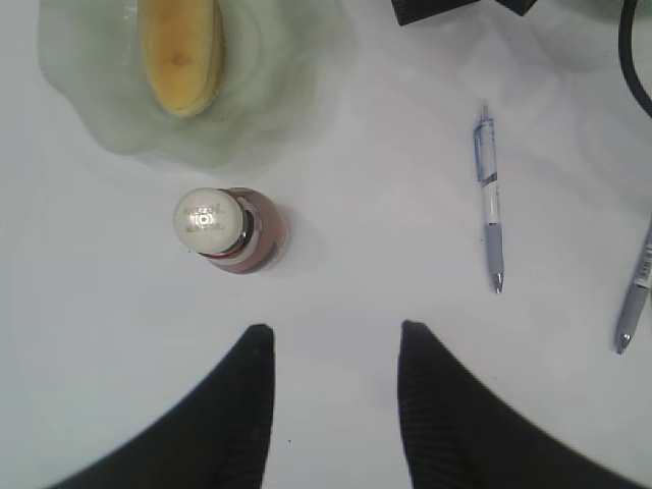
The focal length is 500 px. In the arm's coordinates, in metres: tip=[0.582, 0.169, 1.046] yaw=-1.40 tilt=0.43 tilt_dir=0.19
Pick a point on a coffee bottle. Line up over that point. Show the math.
Coffee bottle: pixel (229, 227)
Where the gripper would land: (333, 288)
Error right in the picture ≈ -0.051 m
Error up in the picture ≈ 0.038 m
Picture right, in the arm's axes = (cos(yaw), sin(yaw)) = (cos(-1.40), sin(-1.40)) = (0.170, -0.985)
Picture up, in the arm's axes = (-sin(yaw), cos(yaw)) = (0.985, 0.170)
Move = error right · picture right + error up · picture up = -0.051 · (0.170, -0.985) + 0.038 · (0.985, 0.170) = (0.029, 0.057) m
Target = tip + move = (0.582, 0.169) + (0.029, 0.057) = (0.611, 0.226) m
Distance to move = √(0.029² + 0.057²) = 0.064 m
Already lined up (within 0.02 m)? 0.064 ≥ 0.02, so no
